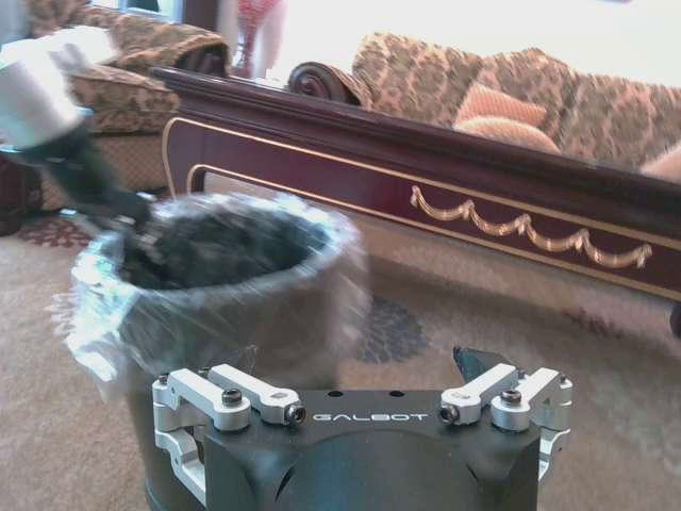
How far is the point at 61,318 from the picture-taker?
0.847 metres

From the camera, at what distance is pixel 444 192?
33.30 inches

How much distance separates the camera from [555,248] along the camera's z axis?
32.22 inches

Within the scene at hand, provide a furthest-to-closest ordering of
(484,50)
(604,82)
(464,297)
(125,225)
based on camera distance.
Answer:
(484,50), (604,82), (464,297), (125,225)

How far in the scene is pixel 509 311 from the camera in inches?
53.97

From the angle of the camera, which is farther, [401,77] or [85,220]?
[401,77]

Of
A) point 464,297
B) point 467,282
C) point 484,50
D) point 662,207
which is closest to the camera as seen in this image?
point 662,207

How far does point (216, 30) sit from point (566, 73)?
7.855 ft

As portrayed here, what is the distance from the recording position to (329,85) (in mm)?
2061

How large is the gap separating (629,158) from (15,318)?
2712 mm

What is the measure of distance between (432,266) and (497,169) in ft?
2.819

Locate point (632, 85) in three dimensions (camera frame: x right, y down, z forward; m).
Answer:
(1.592, -0.923, 2.208)

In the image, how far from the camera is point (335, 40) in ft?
9.391

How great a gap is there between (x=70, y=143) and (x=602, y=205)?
831 mm

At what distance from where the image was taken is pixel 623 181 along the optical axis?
0.727 m

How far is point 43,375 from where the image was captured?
0.698 m

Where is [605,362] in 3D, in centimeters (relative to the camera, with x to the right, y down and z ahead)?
(76.4, 29.5, 116.5)

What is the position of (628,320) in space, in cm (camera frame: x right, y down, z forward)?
(107.4, 23.0, 151.1)

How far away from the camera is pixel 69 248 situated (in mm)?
1142

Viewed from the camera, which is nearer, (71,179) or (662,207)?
(71,179)

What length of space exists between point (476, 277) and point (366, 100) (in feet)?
4.498

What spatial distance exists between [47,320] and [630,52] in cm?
307.9
